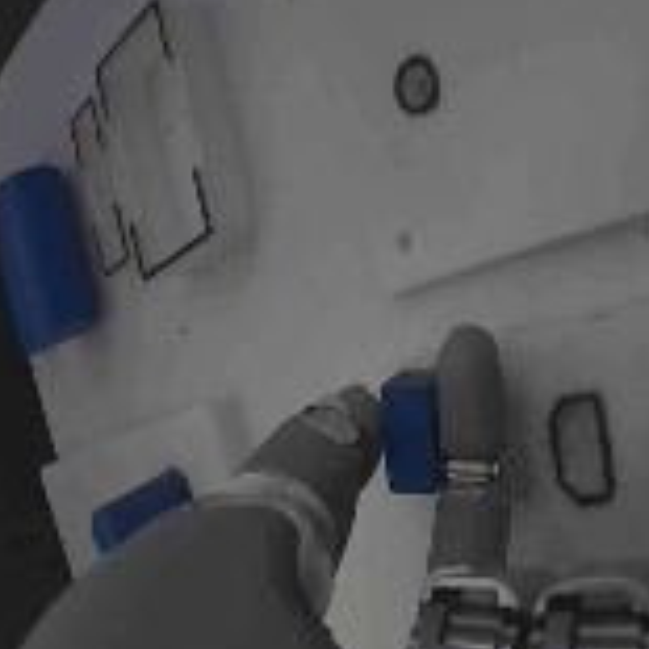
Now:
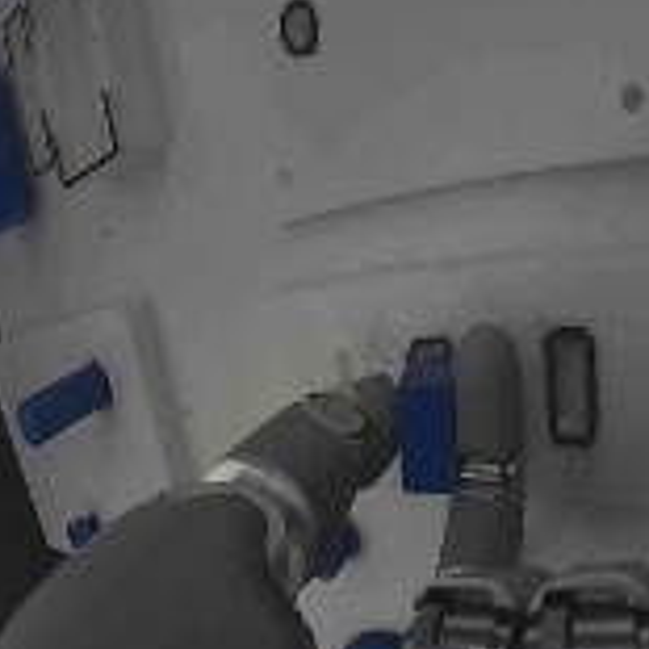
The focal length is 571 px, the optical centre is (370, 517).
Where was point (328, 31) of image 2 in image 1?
[449, 86]
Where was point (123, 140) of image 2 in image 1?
[215, 221]
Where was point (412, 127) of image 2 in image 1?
[548, 174]
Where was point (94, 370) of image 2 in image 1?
[172, 477]
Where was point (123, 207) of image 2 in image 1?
[206, 302]
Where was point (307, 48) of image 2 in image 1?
[426, 105]
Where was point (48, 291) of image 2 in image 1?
[115, 402]
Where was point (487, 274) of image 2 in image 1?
[638, 319]
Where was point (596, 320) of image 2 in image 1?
out of view
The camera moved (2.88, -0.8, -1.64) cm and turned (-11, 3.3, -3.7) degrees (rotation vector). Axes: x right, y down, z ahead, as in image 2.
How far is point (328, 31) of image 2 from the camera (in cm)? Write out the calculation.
In image 1: (449, 86)
Lens distortion: too large to triangulate
Estimated depth ≈ 12.2 cm
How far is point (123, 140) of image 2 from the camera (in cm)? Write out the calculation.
In image 1: (215, 221)
Lens distortion: too large to triangulate
Estimated depth ≈ 15.7 cm
